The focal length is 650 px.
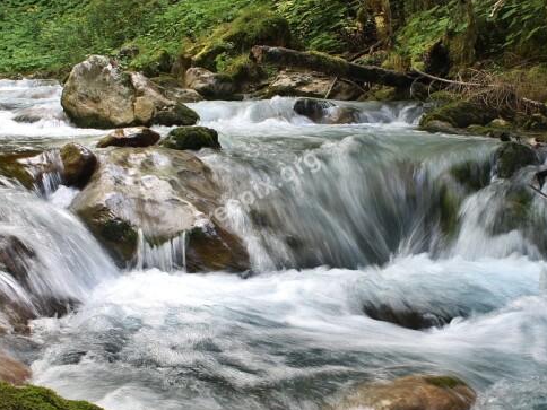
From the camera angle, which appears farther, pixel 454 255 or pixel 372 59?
pixel 372 59

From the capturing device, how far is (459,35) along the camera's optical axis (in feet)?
38.9

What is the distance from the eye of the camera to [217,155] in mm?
8145

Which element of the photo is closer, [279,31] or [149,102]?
[149,102]

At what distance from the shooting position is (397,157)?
8327 mm

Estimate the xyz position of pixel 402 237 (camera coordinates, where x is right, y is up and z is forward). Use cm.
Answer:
(151, -38, 752)

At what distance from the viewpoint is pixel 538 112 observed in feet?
29.9

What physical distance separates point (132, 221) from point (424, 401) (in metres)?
3.73

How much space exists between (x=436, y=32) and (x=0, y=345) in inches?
419

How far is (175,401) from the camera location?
3738 mm

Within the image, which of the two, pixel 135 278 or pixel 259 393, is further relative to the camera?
pixel 135 278

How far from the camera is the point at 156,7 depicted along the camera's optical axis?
21661 mm

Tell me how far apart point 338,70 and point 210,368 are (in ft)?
28.1

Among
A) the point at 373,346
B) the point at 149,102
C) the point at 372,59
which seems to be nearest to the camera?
the point at 373,346

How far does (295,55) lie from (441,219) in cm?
441

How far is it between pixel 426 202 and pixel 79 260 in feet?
13.4

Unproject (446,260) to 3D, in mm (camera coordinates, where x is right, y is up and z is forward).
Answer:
(1888, -603, 6994)

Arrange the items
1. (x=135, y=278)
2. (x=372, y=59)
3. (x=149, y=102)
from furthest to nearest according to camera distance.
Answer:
(x=372, y=59) > (x=149, y=102) > (x=135, y=278)

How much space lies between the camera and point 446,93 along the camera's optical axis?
11179 millimetres

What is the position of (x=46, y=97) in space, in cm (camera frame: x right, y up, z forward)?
(-496, 235, 1440)

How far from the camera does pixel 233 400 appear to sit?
384 cm

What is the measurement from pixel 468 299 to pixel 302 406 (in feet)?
8.45

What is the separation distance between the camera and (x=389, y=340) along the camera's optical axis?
4840 mm
